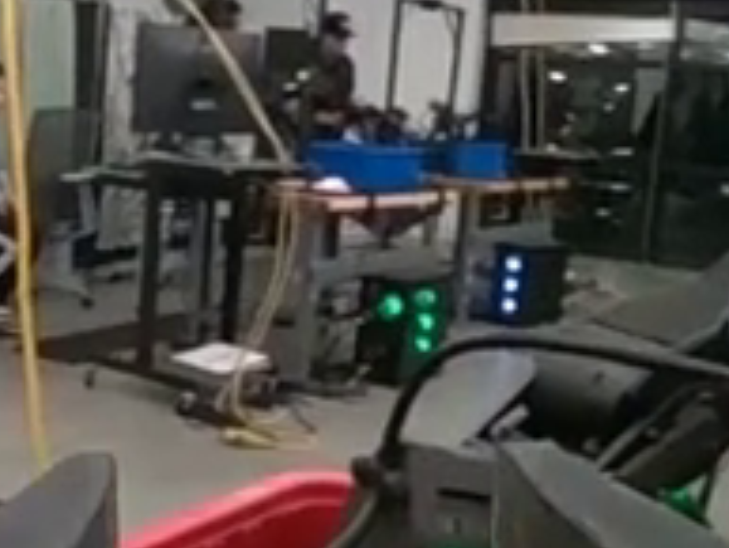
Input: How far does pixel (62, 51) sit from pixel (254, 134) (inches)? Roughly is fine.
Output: 52 in.
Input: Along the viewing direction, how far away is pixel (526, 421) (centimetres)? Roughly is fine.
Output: 53 cm.
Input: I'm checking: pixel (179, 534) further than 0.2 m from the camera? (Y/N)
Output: Y.
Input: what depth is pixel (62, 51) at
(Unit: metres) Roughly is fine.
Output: 5.37 m.
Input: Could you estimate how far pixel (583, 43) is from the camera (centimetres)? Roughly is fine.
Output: 579 cm.
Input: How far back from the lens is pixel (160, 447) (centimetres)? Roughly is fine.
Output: 384 cm.
